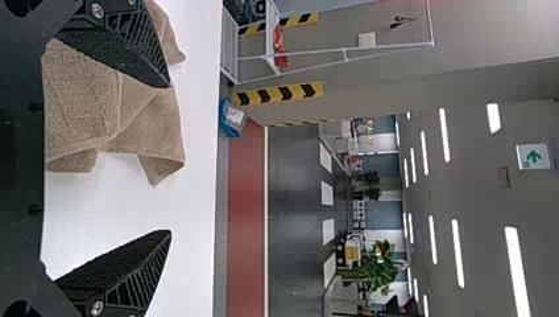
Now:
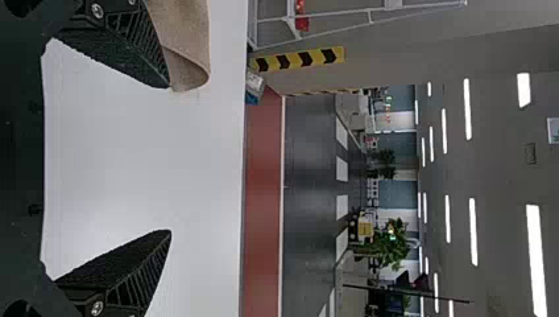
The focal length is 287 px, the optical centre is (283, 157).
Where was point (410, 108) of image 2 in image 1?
[391, 130]
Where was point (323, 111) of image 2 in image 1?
[307, 138]
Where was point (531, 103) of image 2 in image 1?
[501, 130]
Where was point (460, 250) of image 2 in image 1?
[447, 271]
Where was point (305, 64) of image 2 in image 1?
[285, 98]
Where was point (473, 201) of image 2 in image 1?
[456, 222]
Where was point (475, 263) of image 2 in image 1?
[462, 285]
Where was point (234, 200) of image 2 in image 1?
[206, 270]
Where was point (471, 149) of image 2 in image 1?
[450, 171]
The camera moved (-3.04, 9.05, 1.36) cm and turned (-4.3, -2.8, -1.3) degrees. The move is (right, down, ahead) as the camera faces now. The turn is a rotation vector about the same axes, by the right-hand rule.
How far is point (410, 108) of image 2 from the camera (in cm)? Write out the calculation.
In image 1: (391, 130)
Lens distortion: small
Corrected for the turn = (391, 130) rotated by (4.3, 2.8, 1.3) degrees = (409, 110)
Shift in y = 110 - 108 = 2 px, too small to triangulate
Depth ≈ 1024.0 cm
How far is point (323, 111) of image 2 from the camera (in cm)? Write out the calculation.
In image 1: (307, 138)
Lens distortion: small
Corrected for the turn = (307, 138) rotated by (4.3, 2.8, 1.3) degrees = (322, 117)
Shift in y = 117 - 111 = 6 px, too small to triangulate
Depth ≈ 547.9 cm
